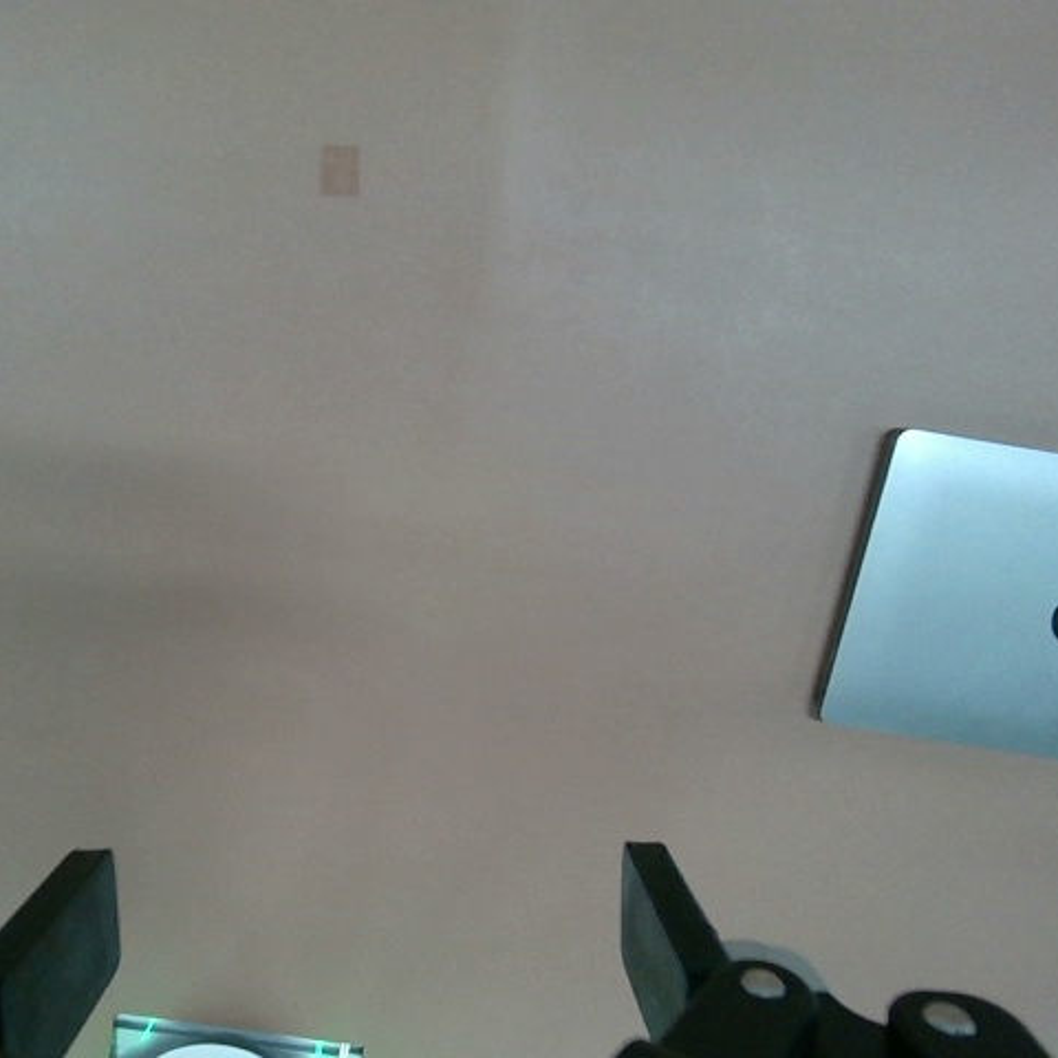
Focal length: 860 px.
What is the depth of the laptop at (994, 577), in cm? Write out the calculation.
Real span ≈ 20.9 cm
Opposite edges: (970, 742), (1014, 448)
Span in the image = √((1014 − 970)² + (742 − 448)²) = 297 px
Depth = focal length × real span / span in the image = 860 × 20.9 / 297 = 60.5 cm
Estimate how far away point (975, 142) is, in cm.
52.1
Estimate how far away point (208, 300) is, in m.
0.545
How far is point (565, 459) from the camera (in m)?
0.567
